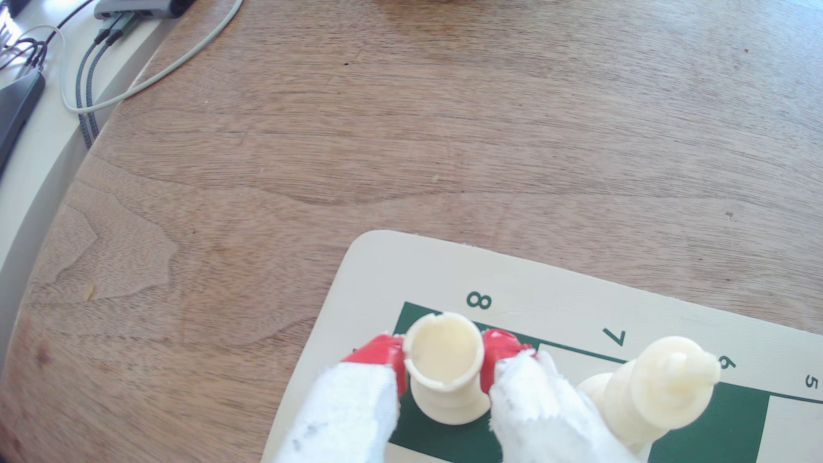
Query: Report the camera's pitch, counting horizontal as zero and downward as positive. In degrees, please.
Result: 61
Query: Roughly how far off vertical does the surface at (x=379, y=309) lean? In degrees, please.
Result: 89
